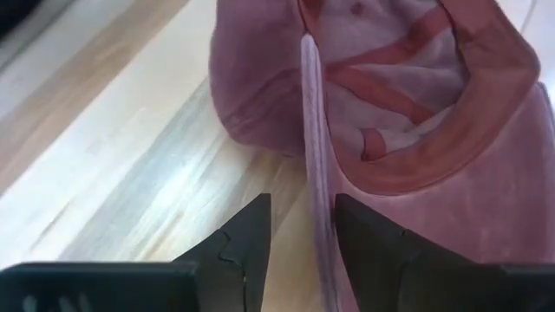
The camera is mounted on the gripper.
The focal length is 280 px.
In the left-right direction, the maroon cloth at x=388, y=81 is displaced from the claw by 6.0cm to the right.
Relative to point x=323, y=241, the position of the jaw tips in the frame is higher.
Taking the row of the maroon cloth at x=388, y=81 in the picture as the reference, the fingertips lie below it.
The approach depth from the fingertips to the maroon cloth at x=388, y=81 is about 9.2cm.
